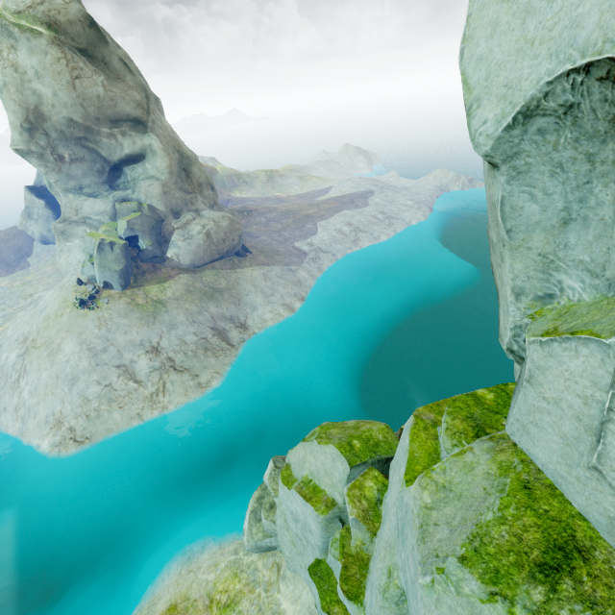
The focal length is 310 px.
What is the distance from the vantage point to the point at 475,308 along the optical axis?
39.7 m

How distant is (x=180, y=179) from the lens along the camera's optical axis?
108 ft

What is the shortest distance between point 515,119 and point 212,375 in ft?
84.9

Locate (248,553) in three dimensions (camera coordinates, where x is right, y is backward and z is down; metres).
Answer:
(-2.84, -14.77, 11.84)

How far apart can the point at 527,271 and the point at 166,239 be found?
106ft

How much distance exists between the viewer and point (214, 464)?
75.5 ft

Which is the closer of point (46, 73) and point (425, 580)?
point (425, 580)

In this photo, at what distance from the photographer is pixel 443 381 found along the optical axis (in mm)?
35031

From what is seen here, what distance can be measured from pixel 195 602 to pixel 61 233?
103ft

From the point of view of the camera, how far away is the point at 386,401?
101 feet

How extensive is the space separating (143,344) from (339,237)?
2869cm

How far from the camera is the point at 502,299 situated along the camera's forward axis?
10.5ft

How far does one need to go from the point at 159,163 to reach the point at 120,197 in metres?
5.19

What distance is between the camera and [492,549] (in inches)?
104

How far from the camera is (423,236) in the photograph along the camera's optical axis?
46531mm

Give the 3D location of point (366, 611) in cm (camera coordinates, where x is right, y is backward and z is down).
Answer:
(105, -548, 542)

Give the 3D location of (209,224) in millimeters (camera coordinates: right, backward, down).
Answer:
(-9970, -31125, -8413)

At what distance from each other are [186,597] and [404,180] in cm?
7361

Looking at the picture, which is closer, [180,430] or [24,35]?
[180,430]

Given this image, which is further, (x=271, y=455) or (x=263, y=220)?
(x=263, y=220)

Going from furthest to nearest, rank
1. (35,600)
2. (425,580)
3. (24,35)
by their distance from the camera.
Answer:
(24,35) > (35,600) > (425,580)

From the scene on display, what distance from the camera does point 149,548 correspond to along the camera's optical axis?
17.3m

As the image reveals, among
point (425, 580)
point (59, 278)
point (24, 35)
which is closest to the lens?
point (425, 580)
